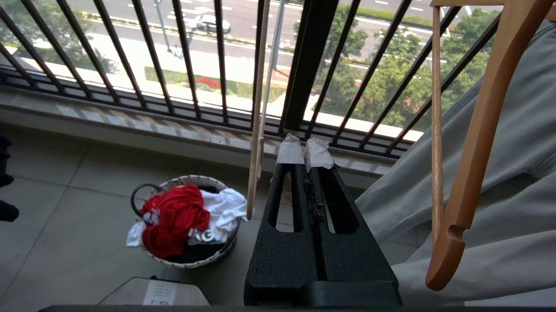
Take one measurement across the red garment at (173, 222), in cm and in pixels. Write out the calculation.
Actual size ~ 19.8 cm
Endpoints: (161, 194), (183, 245)
Apparent size = sqrt((183 - 161)**2 + (245 - 194)**2) = 56 px
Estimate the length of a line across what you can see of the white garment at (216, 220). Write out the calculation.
Actual size ~ 18.5 cm
Endpoints: (216, 193), (217, 243)
Apparent size = sqrt((217 - 216)**2 + (243 - 193)**2) = 50 px
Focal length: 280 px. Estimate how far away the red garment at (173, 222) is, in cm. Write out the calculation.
Distance from the camera = focal length * actual size / apparent size = 280 * 19.8 / 56 = 99.0 cm
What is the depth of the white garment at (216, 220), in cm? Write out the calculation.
Distance from the camera = focal length * actual size / apparent size = 280 * 18.5 / 50 = 103.6 cm
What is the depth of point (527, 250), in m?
0.336
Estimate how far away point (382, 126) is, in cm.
120.9
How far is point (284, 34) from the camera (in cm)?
89.2
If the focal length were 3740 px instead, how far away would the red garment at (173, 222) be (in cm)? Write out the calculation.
Distance from the camera = focal length * actual size / apparent size = 3740 * 19.8 / 56 = 1322.4 cm
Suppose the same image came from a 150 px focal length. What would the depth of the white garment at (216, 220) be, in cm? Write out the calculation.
Distance from the camera = focal length * actual size / apparent size = 150 * 18.5 / 50 = 55.5 cm
